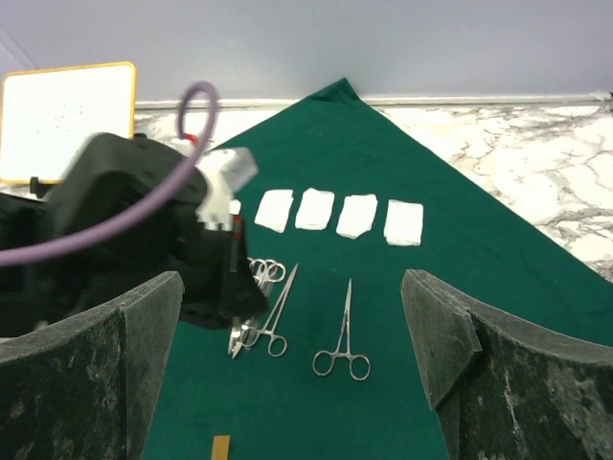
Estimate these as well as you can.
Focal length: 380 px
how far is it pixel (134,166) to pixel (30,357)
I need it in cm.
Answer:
Roughly 15 cm.
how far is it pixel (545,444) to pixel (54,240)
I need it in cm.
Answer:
Roughly 23 cm.
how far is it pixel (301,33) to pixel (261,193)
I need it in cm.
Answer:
Roughly 28 cm.
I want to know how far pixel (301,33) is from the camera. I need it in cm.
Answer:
Maybe 63 cm.
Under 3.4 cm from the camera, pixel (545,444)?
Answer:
No
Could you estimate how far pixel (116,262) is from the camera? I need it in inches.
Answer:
Depth: 9 in.
